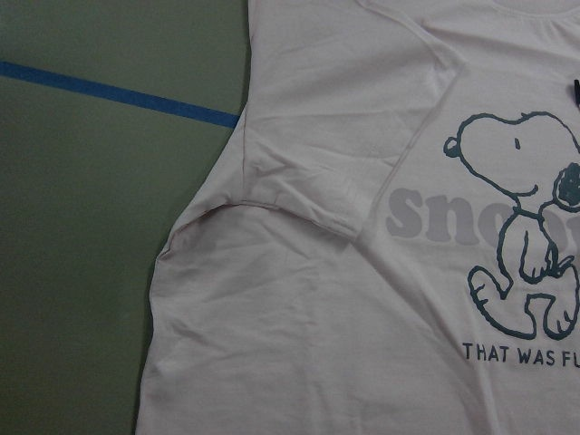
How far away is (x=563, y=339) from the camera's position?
292 millimetres

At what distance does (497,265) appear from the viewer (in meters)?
0.295

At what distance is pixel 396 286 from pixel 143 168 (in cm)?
18.3

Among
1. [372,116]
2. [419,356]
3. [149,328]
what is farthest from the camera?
[372,116]

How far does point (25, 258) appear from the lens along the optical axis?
0.249 metres

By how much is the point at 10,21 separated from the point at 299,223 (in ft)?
0.767

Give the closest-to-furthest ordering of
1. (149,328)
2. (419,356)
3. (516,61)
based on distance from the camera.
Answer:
(149,328) → (419,356) → (516,61)

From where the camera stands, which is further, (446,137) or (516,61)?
(516,61)

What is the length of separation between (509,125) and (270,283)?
22.0 cm

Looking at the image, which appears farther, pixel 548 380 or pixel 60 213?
pixel 548 380

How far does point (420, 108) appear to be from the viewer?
1.026 feet

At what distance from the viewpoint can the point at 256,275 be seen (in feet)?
0.882

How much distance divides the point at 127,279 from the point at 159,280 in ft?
0.061

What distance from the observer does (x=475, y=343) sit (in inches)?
11.06

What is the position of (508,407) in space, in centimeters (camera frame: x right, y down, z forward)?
(14.4, 12.3, 27.6)

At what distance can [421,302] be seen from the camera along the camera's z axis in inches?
11.07

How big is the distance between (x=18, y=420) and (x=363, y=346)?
0.203m

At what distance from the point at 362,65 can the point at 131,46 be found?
164 millimetres

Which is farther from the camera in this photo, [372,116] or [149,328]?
[372,116]

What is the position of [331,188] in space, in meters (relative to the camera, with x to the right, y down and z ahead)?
(0.028, -0.022, 0.286)

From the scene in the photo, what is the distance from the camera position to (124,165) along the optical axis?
0.270m

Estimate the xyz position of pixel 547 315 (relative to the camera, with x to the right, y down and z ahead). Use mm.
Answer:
(180, 67, 294)

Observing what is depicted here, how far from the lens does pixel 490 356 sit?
281mm
